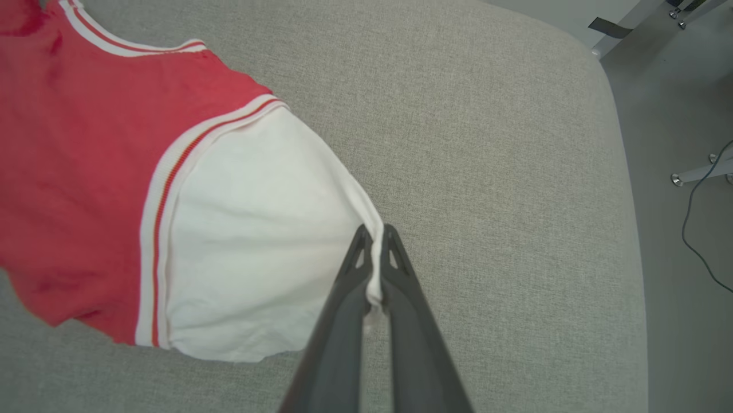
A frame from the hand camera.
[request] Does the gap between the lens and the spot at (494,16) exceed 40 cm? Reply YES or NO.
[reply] NO
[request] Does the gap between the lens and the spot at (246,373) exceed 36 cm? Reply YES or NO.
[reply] NO
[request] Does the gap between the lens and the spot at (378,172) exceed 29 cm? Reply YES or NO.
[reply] NO
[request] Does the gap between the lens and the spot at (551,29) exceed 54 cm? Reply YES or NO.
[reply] NO
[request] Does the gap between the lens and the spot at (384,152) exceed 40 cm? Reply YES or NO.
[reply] NO
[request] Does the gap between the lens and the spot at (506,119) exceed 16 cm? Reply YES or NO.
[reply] YES
